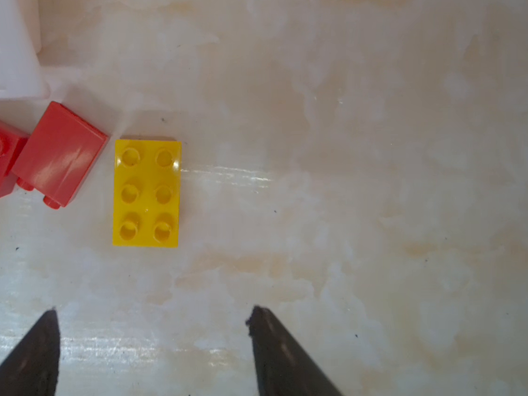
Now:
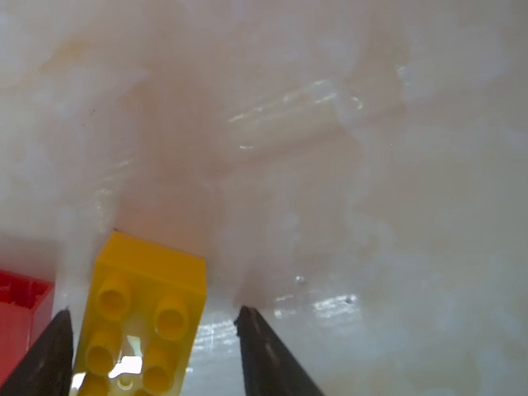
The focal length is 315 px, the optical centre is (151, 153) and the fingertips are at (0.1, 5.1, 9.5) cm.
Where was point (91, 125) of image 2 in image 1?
[174, 53]
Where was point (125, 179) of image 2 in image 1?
[181, 92]
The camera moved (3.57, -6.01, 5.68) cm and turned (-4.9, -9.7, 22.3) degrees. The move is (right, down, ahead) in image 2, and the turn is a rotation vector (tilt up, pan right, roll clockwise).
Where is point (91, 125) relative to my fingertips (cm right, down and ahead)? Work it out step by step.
In image 1: (174, 53)
Lens distortion: small
With the camera's turn undone = (174, 53) rotated by (4.9, 9.7, -22.3) degrees = (181, 9)
Parallax in y = 9 - 125 = -116 px
Pixels from centre = 9 - 153 = -144 px
Depth = (focal length · move down - pixels from centre · move ahead) / parallax = (315 · (-6.01) - (-144) · 5.68) / (-116) = (-1893.15 - (-817.92)) / (-116) = -1075.23 / (-116) = 9.3 cm
Right of the camera = (x - centre x) · depth / focal length = (91 - 151) · 9.3 / 315 = -1.8 cm
Down from the camera = (y - centre y) · depth / focal length = (125 - 153) · 9.3 / 315 = -0.8 cm
Offset = (right, down, depth) - fingertips = (-1.8, -0.8, 9.3) - (0.1, 5.1, 9.5) = (-1.9, -5.9, -0.2) cm
Is that point where the fingertips would close? no
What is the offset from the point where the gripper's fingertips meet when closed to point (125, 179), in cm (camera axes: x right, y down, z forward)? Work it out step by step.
In image 1: (181, 92)
Lens distortion: small
With the camera's turn undone = (181, 92) rotated by (4.9, 9.7, -22.3) degrees = (204, 44)
Parallax in y = 44 - 179 = -135 px
Pixels from centre = 44 - 153 = -109 px
Depth = (focal length · move down - pixels from centre · move ahead) / parallax = (315 · (-6.01) - (-109) · 5.68) / (-135) = (-1893.15 - (-619.12)) / (-135) = -1274.03 / (-135) = 9.4 cm
Right of the camera = (x - centre x) · depth / focal length = (125 - 151) · 9.4 / 315 = -0.8 cm
Down from the camera = (y - centre y) · depth / focal length = (179 - 153) · 9.4 / 315 = 0.8 cm
Offset = (right, down, depth) - fingertips = (-0.8, 0.8, 9.4) - (0.1, 5.1, 9.5) = (-0.9, -4.3, -0.1) cm
Is that point where the fingertips would close? no
